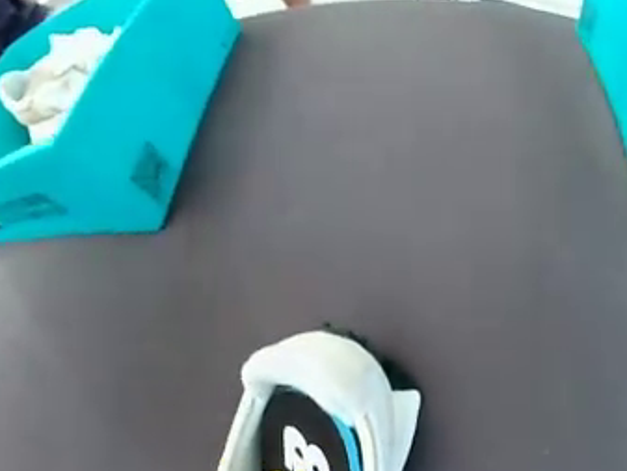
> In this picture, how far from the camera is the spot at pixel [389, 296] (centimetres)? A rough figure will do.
The camera is 26 cm from the spot at pixel [389, 296].
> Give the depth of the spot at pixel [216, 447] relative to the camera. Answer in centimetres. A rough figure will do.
It's roughly 24 cm from the lens.
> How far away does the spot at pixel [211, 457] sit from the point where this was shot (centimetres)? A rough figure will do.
I'd say 24 cm.
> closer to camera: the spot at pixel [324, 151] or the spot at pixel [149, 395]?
I'd say the spot at pixel [149, 395].
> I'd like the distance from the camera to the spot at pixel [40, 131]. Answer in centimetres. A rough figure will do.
45 cm or so.
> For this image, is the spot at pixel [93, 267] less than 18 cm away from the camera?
No
